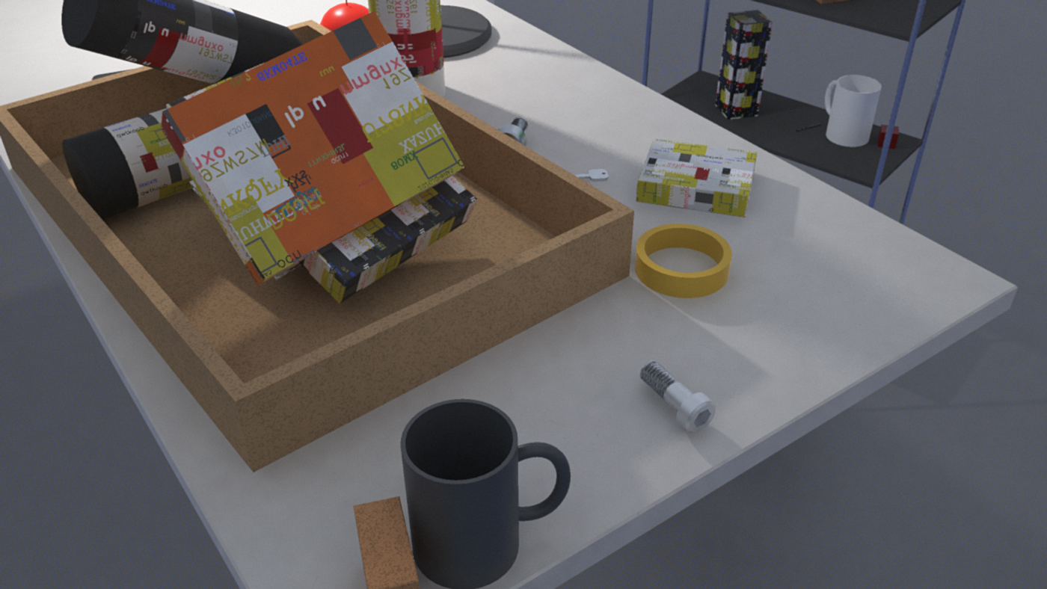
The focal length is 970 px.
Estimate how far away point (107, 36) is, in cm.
98.7
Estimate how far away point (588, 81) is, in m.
1.29
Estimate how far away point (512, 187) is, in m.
1.02
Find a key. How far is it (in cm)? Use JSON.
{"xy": [595, 175], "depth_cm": 109.2}
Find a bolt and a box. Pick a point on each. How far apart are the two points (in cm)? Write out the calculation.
Bolt: at (679, 398), depth ≈ 77.8 cm
Box: at (697, 177), depth ≈ 104.2 cm
Offset in the image plane ≈ 21.7 cm
Depth offset = 104.2 − 77.8 = 26.4 cm
Total distance = √(offset in the image plane² + depth offset²) = √(21.7² + 26.4²) = 34.2 cm
